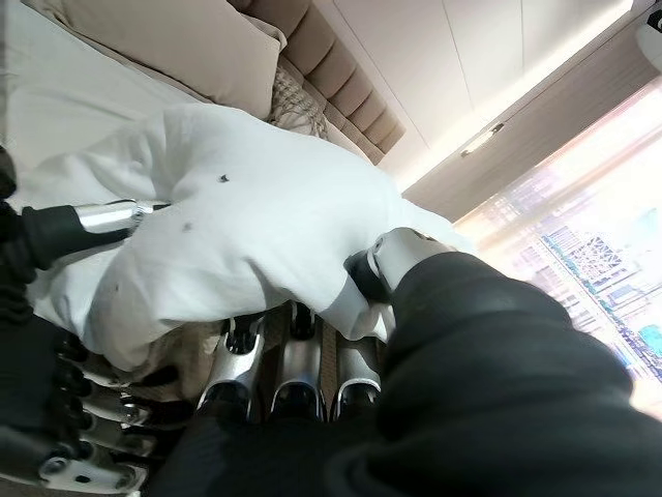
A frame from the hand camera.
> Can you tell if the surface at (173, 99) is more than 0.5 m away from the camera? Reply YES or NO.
YES.
